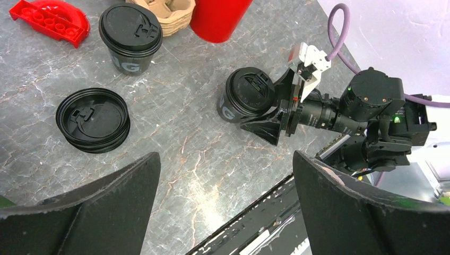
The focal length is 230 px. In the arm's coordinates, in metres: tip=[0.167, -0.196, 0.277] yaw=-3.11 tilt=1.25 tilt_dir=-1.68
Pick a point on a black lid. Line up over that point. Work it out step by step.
Black lid: at (93, 118)
Spot straight below the gripper: (166, 189)
Offset right in the picture ≈ -0.120 m
Offset up in the picture ≈ 0.096 m
Picture right, in the arm's axes = (cos(yaw), sin(yaw)) = (cos(-3.11), sin(-3.11)) = (-1.000, -0.032)
Picture up, in the arm's axes = (-sin(yaw), cos(yaw)) = (0.032, -1.000)
Move = offset right · picture right + offset up · picture up = -0.120 · (-1.000, -0.032) + 0.096 · (0.032, -1.000) = (0.123, -0.092) m
New position = tip + move = (0.167, -0.196) + (0.123, -0.092) = (0.290, -0.288) m
Length of the move = √(0.123² + (-0.092)²) = 0.154 m
Already lined up (within 0.02 m)? 0.154 ≥ 0.02, so no
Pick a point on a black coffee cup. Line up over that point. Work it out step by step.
Black coffee cup: at (130, 30)
Spot straight below the gripper: (166, 189)
Offset right in the picture ≈ -0.084 m
Offset up in the picture ≈ 0.216 m
Picture right, in the arm's axes = (cos(yaw), sin(yaw)) = (cos(-3.11), sin(-3.11)) = (-1.000, -0.032)
Picture up, in the arm's axes = (-sin(yaw), cos(yaw)) = (0.032, -1.000)
Move = offset right · picture right + offset up · picture up = -0.084 · (-1.000, -0.032) + 0.216 · (0.032, -1.000) = (0.091, -0.213) m
New position = tip + move = (0.167, -0.196) + (0.091, -0.213) = (0.258, -0.409) m
Length of the move = √(0.091² + (-0.213)²) = 0.232 m
Already lined up (within 0.02 m)? 0.232 ≥ 0.02, so no
